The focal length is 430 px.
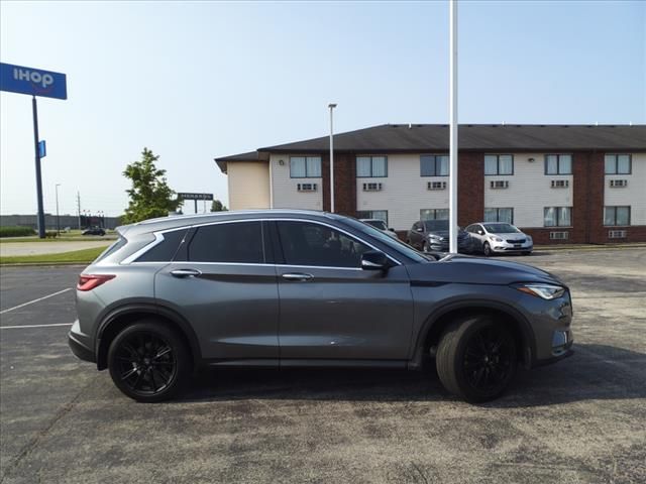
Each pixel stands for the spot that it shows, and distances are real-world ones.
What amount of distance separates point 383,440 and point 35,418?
10.0 ft

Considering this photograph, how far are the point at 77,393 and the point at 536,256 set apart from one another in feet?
60.7

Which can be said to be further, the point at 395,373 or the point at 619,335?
the point at 619,335

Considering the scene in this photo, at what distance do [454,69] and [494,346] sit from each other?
8.35 m

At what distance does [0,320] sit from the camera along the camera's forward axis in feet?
26.2

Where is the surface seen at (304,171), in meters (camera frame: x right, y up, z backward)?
(-1.20, 4.52, -27.70)

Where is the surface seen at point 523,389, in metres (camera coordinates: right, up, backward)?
(1.87, -1.38, -4.00)

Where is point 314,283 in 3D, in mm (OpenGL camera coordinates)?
(-75, -367, -3764)

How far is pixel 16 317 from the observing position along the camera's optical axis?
324 inches

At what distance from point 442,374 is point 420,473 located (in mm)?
1112

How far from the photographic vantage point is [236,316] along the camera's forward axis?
3807 millimetres

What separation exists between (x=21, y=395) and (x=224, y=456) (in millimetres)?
2691

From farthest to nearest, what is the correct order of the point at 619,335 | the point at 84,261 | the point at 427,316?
the point at 84,261
the point at 619,335
the point at 427,316

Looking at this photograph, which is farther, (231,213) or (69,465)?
(231,213)

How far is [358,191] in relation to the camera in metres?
28.0

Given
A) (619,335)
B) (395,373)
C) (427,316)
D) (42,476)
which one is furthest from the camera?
(619,335)

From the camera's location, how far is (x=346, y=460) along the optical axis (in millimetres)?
2928

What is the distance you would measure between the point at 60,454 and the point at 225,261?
6.21 feet

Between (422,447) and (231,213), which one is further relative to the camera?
(231,213)

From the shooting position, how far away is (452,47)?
10.1m

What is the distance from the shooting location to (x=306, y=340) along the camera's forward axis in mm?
3781

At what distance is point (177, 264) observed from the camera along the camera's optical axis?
12.9 feet

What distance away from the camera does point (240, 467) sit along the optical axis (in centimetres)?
290
